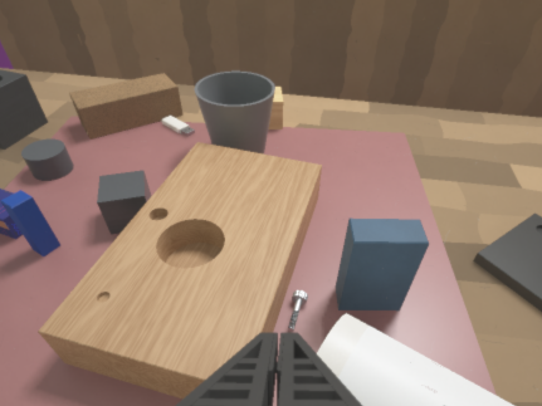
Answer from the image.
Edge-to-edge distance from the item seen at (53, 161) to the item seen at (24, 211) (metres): 0.089
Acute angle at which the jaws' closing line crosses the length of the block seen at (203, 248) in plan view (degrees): 76
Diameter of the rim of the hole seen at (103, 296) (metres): 0.008
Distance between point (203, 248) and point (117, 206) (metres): 0.082
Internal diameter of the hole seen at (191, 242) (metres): 0.049
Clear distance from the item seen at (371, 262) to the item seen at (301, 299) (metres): 0.023
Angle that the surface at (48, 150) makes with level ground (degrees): 1
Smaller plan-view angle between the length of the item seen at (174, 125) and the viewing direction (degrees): 48
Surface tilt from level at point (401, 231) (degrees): 0
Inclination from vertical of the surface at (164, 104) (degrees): 0
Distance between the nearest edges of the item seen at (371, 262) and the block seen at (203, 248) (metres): 0.036
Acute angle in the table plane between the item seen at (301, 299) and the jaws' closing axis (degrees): 76
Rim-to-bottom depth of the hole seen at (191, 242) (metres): 0.027
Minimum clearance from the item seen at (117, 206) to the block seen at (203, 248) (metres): 0.009
